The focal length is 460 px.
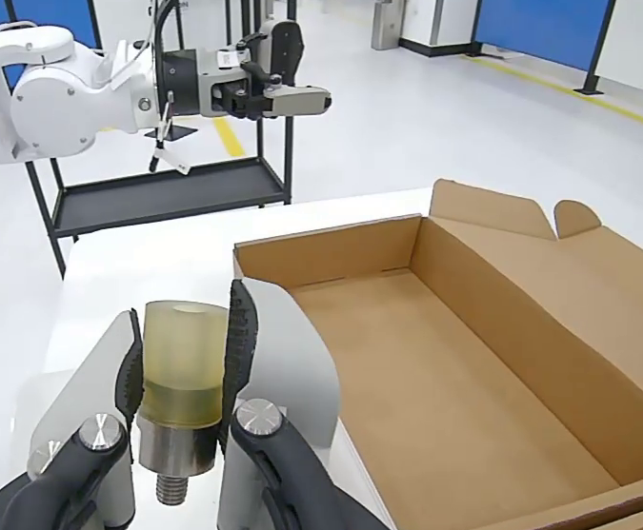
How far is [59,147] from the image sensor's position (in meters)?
0.40

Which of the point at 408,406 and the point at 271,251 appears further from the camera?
the point at 271,251

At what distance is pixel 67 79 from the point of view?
1.221 feet

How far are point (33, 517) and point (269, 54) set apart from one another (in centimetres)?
44.4

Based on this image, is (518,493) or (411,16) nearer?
(518,493)

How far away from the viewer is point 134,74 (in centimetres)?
39.0

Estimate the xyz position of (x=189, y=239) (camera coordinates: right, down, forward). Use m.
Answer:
(-0.178, -0.031, 0.603)

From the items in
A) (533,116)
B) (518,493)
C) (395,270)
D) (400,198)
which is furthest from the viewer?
(533,116)

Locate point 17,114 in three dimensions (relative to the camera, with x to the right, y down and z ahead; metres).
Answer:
(-0.267, -0.135, 0.373)

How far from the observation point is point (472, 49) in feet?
14.12

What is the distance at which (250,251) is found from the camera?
0.48 m

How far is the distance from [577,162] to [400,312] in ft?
7.89

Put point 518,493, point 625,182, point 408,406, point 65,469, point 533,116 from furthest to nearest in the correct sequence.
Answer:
point 533,116, point 625,182, point 408,406, point 518,493, point 65,469

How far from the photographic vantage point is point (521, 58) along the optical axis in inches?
166.26

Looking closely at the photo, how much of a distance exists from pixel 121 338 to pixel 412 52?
4.70 metres

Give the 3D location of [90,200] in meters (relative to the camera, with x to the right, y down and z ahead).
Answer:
(-0.773, -0.217, 1.452)

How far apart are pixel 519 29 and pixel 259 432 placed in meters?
4.48

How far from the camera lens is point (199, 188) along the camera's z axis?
1.51 metres

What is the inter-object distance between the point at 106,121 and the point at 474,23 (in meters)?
4.45

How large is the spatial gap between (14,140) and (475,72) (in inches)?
154.36

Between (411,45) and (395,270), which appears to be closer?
(395,270)

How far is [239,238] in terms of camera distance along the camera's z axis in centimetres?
60.6

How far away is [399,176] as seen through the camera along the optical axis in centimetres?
239.9
